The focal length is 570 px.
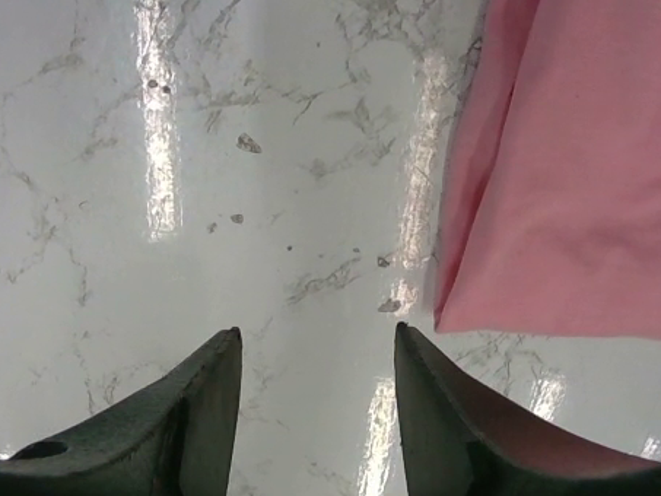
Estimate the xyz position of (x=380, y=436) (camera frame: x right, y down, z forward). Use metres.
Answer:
(0.028, 0.107, 0.319)

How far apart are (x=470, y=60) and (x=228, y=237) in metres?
0.13

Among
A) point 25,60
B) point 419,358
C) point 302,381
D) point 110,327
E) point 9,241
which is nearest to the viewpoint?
point 419,358

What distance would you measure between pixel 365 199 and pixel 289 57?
6.8cm

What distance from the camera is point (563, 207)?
250mm

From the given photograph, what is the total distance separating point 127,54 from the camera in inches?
8.66

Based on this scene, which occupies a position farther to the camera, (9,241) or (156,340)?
(156,340)

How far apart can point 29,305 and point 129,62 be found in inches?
4.83

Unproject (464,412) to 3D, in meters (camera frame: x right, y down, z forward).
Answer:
(0.022, 0.026, 0.091)

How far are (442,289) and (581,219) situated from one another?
0.07 metres

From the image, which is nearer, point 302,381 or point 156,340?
point 156,340

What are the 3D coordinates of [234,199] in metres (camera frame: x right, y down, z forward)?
(-0.042, -0.021, 0.250)

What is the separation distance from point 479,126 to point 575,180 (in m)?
0.05

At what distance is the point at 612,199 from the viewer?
0.822 feet

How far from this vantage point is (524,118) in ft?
0.76

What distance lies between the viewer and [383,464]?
12.96 inches

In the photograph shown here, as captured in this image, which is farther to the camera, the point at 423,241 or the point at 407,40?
the point at 423,241

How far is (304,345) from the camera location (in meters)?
0.29

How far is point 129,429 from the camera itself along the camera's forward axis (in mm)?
82

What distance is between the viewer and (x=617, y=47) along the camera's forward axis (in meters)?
0.22

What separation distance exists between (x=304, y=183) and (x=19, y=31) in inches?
4.82

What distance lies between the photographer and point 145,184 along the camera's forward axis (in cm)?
24.2

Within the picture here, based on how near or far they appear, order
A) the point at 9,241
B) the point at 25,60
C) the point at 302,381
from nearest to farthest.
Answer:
the point at 25,60, the point at 9,241, the point at 302,381
